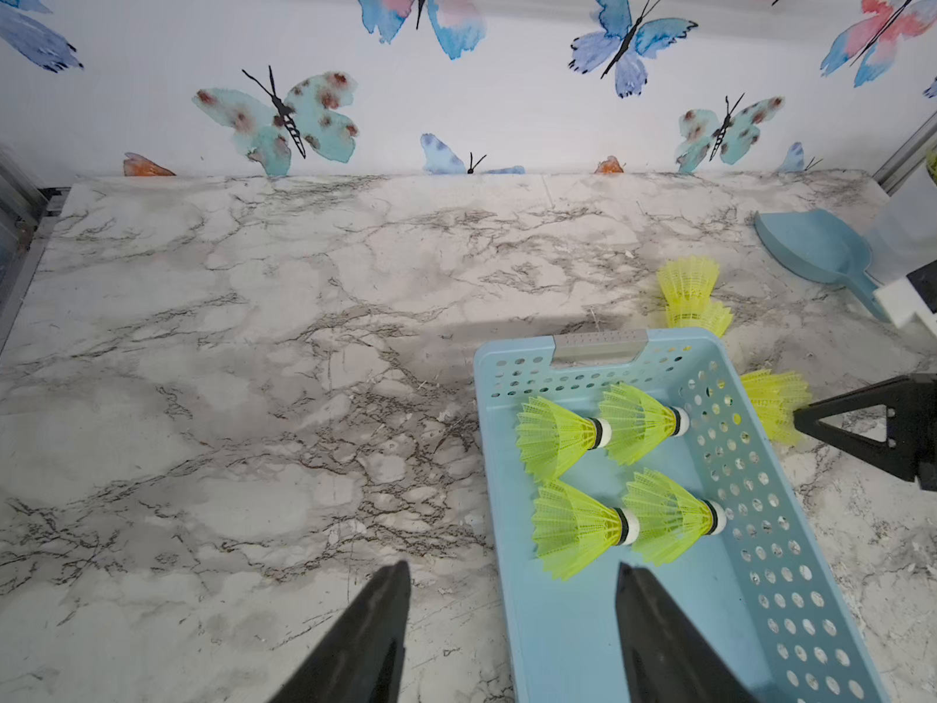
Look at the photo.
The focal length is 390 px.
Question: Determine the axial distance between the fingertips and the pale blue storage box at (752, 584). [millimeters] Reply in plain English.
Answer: Moving straight along its axis, the tool tip reaches the level of the pale blue storage box after 138 millimeters.

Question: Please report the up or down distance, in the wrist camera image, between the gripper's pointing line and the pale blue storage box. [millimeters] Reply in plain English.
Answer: The tool-frame vertical offset from the gripper line to the pale blue storage box comes out to 199 millimeters down.

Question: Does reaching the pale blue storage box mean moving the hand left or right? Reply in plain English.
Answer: From the hand's current position, the pale blue storage box is to the right.

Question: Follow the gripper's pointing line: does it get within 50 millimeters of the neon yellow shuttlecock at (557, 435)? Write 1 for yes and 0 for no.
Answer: 0

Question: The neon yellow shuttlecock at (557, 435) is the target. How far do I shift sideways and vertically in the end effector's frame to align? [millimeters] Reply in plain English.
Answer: In the gripper's frame, pointing the fingers straight at the neon yellow shuttlecock at (557, 435) calls for a shift of 37 millimeters right and 101 millimeters down.

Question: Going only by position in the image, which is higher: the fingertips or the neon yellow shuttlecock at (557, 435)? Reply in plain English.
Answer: In the image, the neon yellow shuttlecock at (557, 435) appears higher than the fingertips.

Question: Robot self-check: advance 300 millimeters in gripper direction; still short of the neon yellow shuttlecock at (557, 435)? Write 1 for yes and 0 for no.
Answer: 0

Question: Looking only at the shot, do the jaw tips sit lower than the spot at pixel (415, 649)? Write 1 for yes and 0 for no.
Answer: 0.

